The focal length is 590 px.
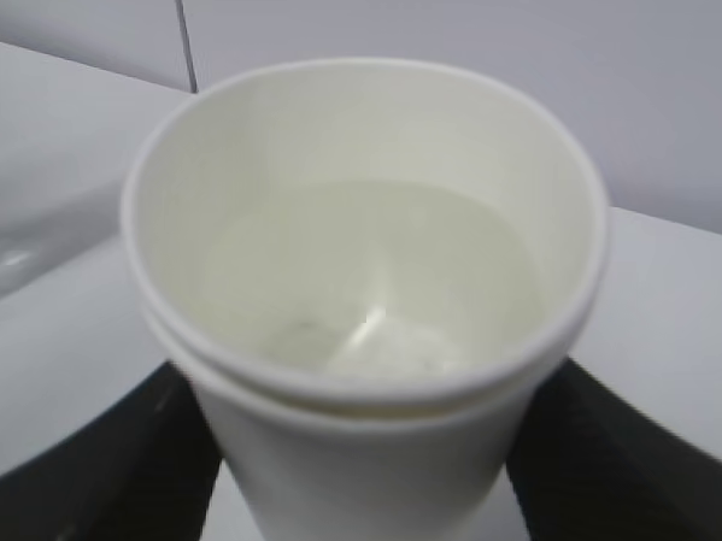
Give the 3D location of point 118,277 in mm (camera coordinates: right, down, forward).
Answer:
(-116, 3, 286)

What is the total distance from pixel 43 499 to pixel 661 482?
0.069m

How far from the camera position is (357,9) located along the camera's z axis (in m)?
0.359

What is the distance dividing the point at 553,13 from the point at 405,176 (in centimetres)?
24.1

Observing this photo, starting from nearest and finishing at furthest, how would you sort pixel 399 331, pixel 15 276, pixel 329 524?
pixel 329 524 → pixel 399 331 → pixel 15 276

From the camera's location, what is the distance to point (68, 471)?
7.3 centimetres

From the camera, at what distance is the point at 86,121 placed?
0.430m

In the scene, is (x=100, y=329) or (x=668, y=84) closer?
(x=100, y=329)

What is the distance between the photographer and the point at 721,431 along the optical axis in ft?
0.667

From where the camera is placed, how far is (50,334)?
0.842ft

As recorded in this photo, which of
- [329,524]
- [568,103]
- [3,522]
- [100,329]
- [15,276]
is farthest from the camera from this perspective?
[568,103]

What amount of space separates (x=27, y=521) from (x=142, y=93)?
0.460 m

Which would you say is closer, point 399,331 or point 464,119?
point 464,119

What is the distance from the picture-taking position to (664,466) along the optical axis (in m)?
0.073

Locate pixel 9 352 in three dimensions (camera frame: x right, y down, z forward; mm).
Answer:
(-144, 33, 249)

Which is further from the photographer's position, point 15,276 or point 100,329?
point 15,276

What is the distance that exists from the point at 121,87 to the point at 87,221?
7.84 inches

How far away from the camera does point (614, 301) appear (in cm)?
25.8

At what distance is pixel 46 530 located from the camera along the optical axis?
0.060 meters

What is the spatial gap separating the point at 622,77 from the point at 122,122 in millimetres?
332

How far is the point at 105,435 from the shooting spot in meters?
0.082

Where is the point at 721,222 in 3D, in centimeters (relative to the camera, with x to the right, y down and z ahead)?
(19.6, -2.6, 32.1)

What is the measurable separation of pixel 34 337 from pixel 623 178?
0.310 metres
